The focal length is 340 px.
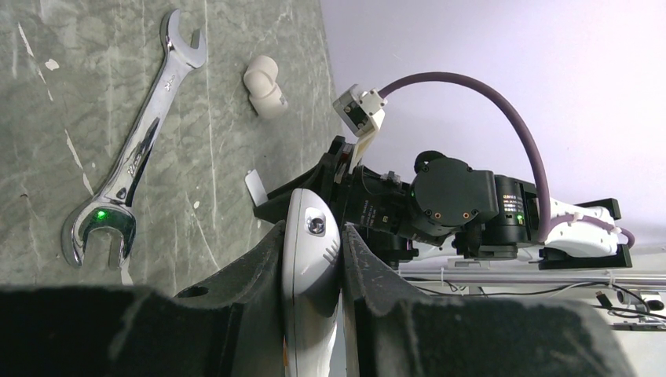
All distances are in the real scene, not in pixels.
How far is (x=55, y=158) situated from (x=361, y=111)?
22.4cm

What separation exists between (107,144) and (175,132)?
65 mm

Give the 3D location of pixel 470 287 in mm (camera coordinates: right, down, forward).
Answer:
(346, 242, 848)

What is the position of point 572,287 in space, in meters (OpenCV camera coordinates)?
(0.541, 0.217, 0.753)

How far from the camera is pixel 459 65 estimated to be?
2.262ft

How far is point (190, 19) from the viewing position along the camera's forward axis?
12.29 inches

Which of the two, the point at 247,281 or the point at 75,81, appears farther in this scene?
the point at 75,81

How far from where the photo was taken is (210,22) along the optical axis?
0.339 m

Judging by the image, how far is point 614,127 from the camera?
0.681 meters

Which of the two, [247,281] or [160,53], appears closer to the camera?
[247,281]

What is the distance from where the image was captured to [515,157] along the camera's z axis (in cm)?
73.3

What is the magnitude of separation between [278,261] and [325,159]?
222mm

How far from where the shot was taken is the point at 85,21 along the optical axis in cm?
21.6

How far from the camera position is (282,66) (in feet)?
1.616

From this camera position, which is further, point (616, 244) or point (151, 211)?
point (616, 244)

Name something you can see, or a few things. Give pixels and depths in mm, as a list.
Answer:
- silver wrench (144,150): 246 mm
- remote control (310,271): 105 mm

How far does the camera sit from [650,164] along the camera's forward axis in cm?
70.0

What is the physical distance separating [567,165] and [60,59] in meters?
0.859
